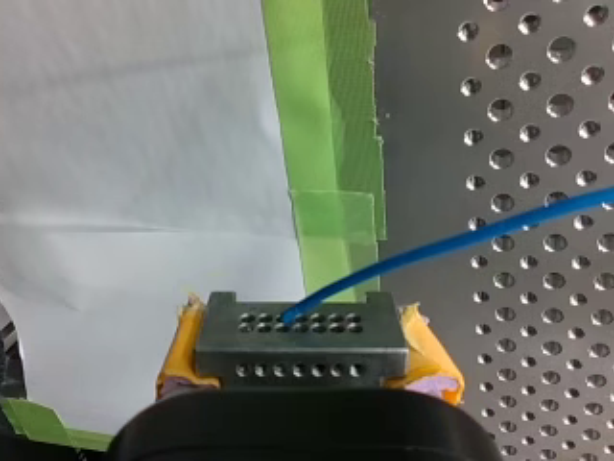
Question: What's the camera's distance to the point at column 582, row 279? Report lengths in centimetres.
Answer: Maybe 25.3 centimetres.

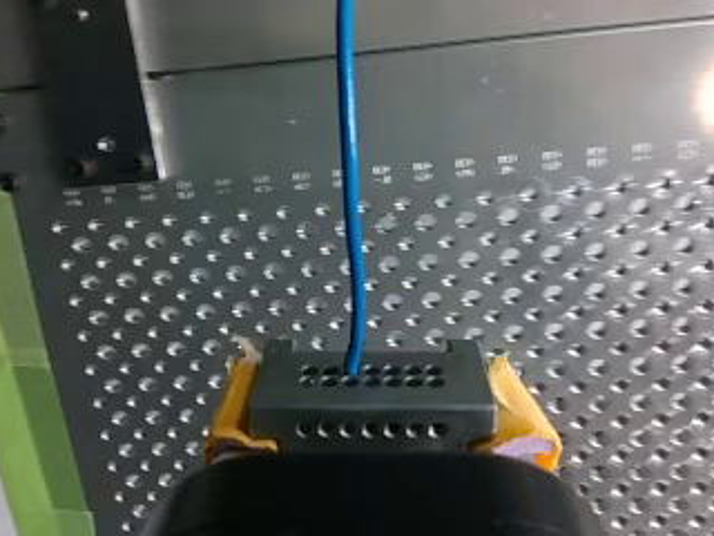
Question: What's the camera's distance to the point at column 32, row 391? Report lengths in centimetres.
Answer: Maybe 38.2 centimetres.

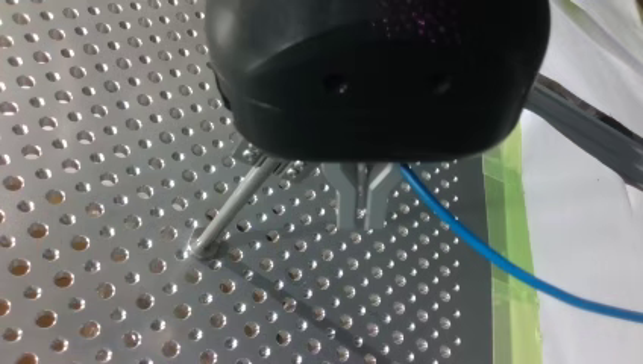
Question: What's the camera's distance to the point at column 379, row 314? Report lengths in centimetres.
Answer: Maybe 31.0 centimetres.

